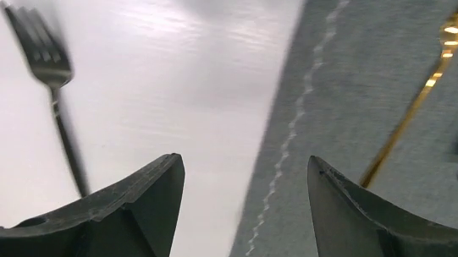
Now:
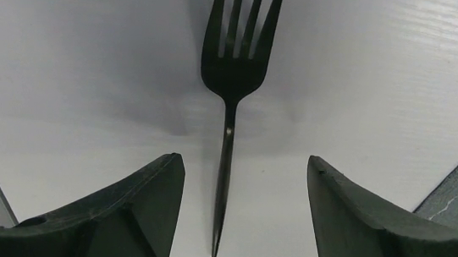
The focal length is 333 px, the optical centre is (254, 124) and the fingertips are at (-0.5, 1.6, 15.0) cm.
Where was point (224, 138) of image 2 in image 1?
[54, 114]
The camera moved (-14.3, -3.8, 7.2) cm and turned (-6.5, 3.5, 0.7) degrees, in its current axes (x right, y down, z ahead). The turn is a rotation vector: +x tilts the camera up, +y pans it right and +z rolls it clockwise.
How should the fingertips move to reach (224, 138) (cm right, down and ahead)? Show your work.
Same point in image 1: (54, 114)
Lens distortion: small
With the camera's turn undone = (54, 114) rotated by (6.5, -3.5, -0.7) degrees = (23, 77)
Shift in x = 23 - 224 = -201 px
Pixels from centre = 23 - 254 = -231 px
Depth = (focal length · move right - pixels from centre · move ahead) / shift = (333 · (-14.3) - (-231) · 7.2) / (-201) = (-4761.9 - (-1663.2)) / (-201) = -3098.7 / (-201) = 15.4 cm
Right of the camera = (x - centre x) · depth / focal length = (224 - 254) · 15.4 / 333 = -1.4 cm
Down from the camera = (y - centre y) · depth / focal length = (138 - 124) · 15.4 / 333 = 0.6 cm
Offset = (right, down, depth) - fingertips = (-1.4, 0.6, 15.4) - (-0.5, 1.6, 15.0) = (-0.9, -1.0, 0.4) cm
Would closing now pinch that exact spot? maybe
